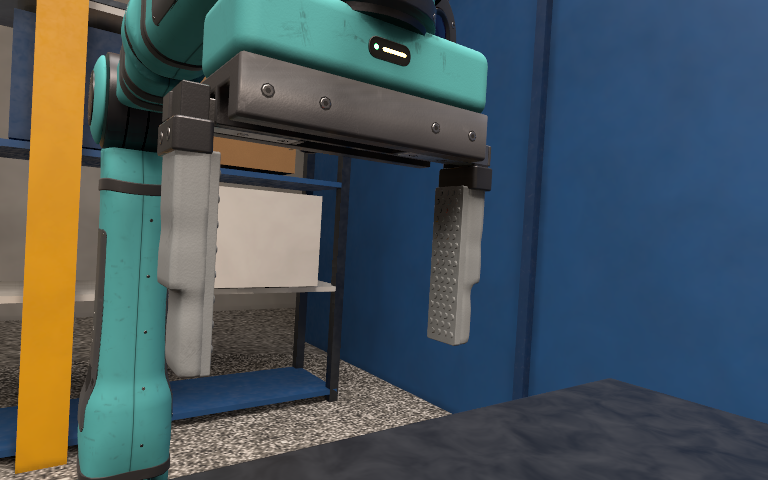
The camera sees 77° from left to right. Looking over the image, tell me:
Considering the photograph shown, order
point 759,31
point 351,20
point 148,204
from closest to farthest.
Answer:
point 351,20 < point 148,204 < point 759,31

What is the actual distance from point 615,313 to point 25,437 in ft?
8.453

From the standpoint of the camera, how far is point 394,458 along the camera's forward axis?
1.678 feet

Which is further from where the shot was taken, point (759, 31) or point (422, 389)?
point (422, 389)

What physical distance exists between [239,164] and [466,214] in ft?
8.535

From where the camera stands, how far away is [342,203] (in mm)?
3045

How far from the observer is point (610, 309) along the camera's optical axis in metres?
2.185

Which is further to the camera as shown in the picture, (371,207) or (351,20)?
(371,207)

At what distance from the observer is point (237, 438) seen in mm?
2465

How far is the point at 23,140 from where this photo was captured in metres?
2.154

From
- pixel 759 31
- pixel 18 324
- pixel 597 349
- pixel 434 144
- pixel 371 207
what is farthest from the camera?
pixel 18 324

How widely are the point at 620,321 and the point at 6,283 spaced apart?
9.517ft

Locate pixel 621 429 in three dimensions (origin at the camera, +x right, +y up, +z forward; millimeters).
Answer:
(307, -245, 629)

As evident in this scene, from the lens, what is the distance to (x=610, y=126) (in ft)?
7.278

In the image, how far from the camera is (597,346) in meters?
2.229

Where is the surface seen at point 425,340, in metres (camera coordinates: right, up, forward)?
(0.274, -0.664, 3.211)

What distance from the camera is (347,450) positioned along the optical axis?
1.718 ft

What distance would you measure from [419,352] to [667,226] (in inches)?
69.26

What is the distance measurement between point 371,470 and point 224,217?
7.515ft

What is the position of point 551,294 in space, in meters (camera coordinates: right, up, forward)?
(0.840, -0.273, 2.439)

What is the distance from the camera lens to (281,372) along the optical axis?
3.355 metres

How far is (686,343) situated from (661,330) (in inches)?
4.03
